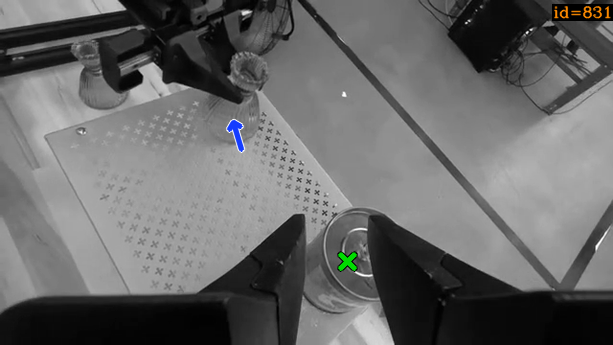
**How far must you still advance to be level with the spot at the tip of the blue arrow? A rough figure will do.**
23 centimetres.

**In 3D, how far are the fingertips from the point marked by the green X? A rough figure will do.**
14 centimetres.

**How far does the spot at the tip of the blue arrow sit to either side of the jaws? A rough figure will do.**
Left 10 centimetres.

